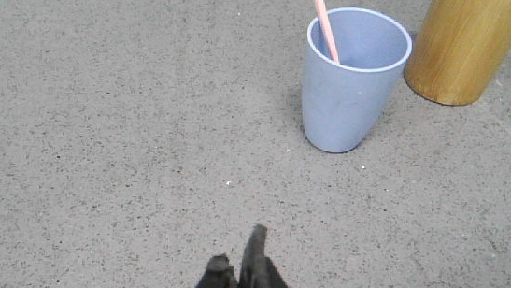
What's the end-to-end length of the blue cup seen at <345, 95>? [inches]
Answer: The real-world length of the blue cup seen at <345, 95> comes to approximately 4.5 inches.
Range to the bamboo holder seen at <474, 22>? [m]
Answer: In camera coordinates, the bamboo holder seen at <474, 22> has a depth of 0.389 meters.
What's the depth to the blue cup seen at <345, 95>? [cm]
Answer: In camera coordinates, the blue cup seen at <345, 95> has a depth of 34.5 centimeters.
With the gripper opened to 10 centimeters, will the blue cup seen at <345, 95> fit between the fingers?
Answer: yes
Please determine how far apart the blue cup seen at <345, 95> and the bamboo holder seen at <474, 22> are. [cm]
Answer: The vector from the blue cup seen at <345, 95> to the bamboo holder seen at <474, 22> has a length of 14.4 centimeters.
